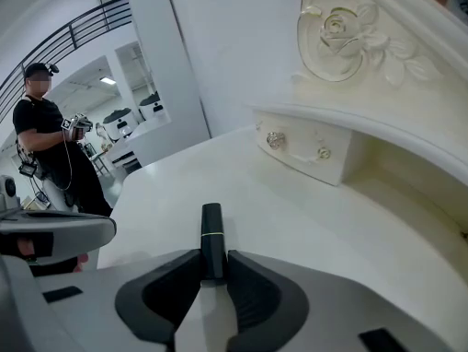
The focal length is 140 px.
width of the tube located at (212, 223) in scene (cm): 2
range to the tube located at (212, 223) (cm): 12
